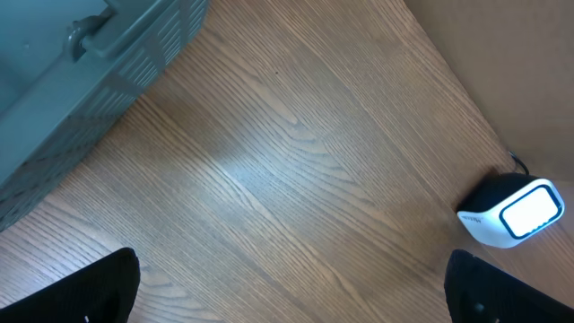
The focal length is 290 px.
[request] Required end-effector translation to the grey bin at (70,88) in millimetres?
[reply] left: 122; up: 38; forward: 92
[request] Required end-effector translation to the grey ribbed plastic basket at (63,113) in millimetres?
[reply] left: 126; up: 25; forward: 86
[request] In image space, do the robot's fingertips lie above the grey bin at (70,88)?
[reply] no
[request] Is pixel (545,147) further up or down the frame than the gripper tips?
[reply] up
